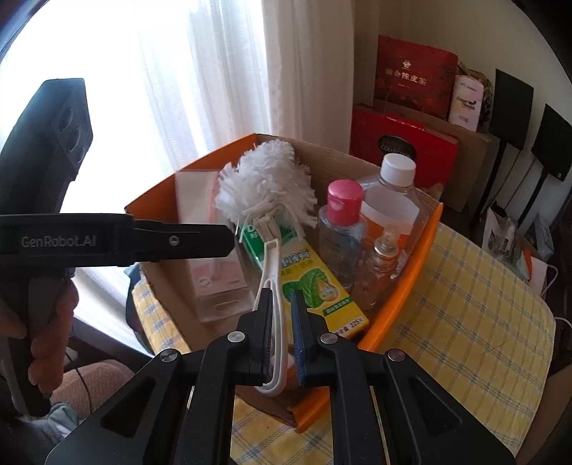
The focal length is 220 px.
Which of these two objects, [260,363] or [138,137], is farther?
[138,137]

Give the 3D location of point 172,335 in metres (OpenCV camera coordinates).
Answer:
(-0.121, 0.109, 0.207)

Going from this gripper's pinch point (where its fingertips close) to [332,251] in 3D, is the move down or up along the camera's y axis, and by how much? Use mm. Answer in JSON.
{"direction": "up", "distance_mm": 24}

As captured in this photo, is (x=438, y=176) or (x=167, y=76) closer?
(x=167, y=76)

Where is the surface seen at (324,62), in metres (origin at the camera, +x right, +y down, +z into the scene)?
(0.090, -0.363, 0.343)

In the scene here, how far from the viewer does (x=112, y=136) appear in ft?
0.941

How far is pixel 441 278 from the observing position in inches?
8.79

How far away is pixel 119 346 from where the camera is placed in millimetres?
445

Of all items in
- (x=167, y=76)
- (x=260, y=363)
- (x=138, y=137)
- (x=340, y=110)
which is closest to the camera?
(x=260, y=363)

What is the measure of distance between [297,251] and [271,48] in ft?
1.010

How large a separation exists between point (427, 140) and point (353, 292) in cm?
46.9

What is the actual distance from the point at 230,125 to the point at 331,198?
31.9 cm

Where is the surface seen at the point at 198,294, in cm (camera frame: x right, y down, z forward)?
(-8.9, 6.2, 22.2)

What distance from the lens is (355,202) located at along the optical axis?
150 mm

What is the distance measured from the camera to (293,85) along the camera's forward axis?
308 millimetres

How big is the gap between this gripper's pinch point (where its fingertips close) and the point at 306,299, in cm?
5.3

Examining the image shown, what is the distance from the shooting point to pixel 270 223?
195mm

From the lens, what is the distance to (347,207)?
153mm

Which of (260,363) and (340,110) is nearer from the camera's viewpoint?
(260,363)

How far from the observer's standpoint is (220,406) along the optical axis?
0.046 meters

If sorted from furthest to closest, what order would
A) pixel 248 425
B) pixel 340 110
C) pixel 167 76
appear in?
pixel 340 110 > pixel 167 76 > pixel 248 425

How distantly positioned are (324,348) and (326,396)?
49mm

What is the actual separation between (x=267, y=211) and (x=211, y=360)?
144mm

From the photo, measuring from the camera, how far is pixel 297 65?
326mm

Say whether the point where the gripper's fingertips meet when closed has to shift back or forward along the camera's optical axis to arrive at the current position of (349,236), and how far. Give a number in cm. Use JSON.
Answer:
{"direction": "forward", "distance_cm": 4.1}

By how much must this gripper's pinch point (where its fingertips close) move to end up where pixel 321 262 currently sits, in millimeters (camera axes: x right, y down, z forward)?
(37, -13, 76)

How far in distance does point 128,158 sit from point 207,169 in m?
0.200
